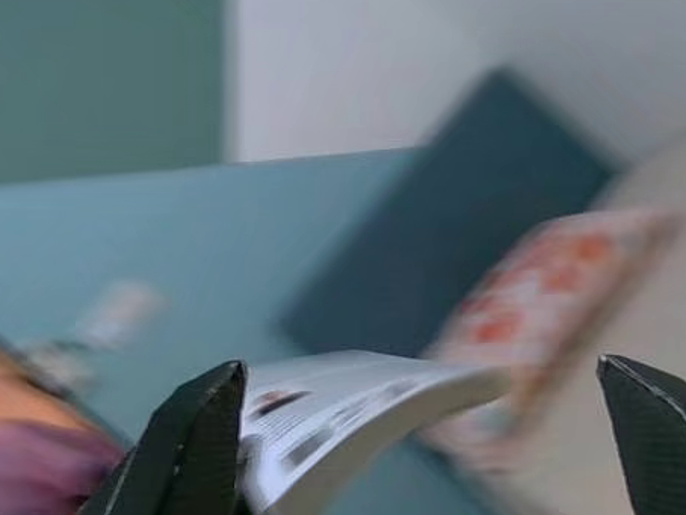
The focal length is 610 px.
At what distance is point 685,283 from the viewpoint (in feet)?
2.929

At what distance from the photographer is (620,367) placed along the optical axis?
0.352ft

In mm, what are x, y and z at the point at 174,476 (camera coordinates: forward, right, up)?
(77, -21, -27)

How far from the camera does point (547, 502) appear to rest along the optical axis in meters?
0.827

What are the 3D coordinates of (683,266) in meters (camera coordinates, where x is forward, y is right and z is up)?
(0.920, 0.516, -0.014)

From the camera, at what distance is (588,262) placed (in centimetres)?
113.2

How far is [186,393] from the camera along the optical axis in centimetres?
9.6

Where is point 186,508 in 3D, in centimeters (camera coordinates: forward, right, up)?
(7.8, -2.0, -3.2)

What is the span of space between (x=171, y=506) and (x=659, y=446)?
70 mm

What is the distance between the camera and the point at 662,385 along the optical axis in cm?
9.4

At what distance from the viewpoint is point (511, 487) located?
895 millimetres

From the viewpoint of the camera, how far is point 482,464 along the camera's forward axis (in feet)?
3.248

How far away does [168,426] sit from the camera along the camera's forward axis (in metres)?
0.085
